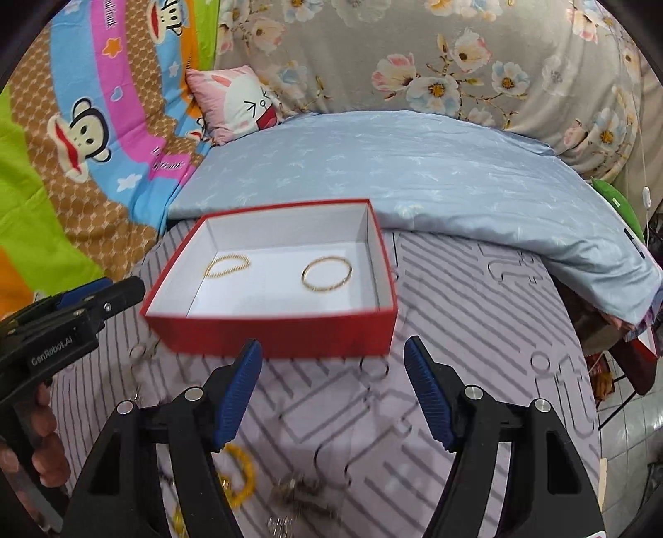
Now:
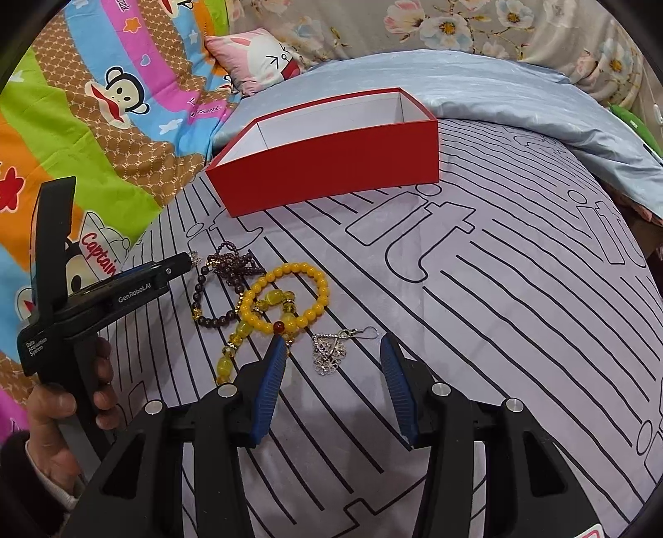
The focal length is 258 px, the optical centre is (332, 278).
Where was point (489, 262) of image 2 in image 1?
[414, 470]
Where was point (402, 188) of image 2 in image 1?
[346, 363]
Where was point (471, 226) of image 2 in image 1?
[408, 427]
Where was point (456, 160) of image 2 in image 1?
[415, 316]
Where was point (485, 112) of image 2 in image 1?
[462, 229]
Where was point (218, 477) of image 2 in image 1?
on the gripper
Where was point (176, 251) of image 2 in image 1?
[121, 373]
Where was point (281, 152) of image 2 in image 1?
[214, 324]
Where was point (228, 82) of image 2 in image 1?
[200, 127]
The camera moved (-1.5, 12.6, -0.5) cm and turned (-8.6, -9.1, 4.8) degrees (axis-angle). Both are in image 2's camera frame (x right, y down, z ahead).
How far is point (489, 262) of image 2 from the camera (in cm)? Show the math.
Match in image 1: (414, 470)
Lens distortion: too large to triangulate
Depth by eye ≈ 15.7 cm
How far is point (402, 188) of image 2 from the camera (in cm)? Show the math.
Match in image 1: (346, 363)
Lens distortion: too large to triangulate
Depth by eye ≈ 22.8 cm
